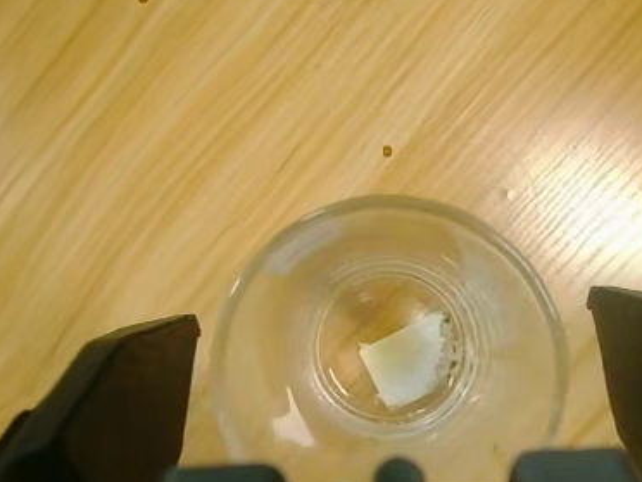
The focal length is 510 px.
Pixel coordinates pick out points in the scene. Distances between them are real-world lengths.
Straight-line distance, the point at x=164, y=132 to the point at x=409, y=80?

approximately 87 mm

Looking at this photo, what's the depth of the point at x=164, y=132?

approximately 198 mm

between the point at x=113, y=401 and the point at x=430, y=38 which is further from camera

the point at x=430, y=38

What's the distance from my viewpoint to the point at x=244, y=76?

approximately 196 mm

